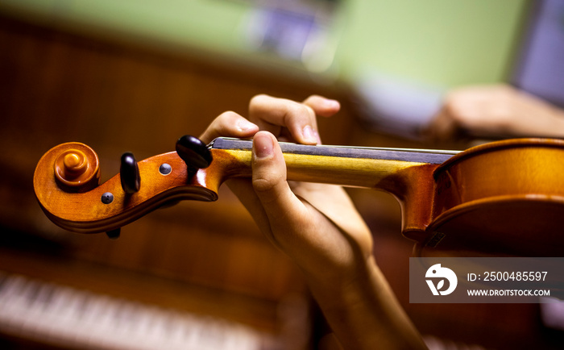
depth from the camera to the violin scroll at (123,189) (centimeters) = 34
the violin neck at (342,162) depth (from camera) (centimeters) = 35
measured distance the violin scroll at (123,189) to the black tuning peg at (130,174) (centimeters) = 2
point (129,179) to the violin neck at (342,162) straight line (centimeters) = 11
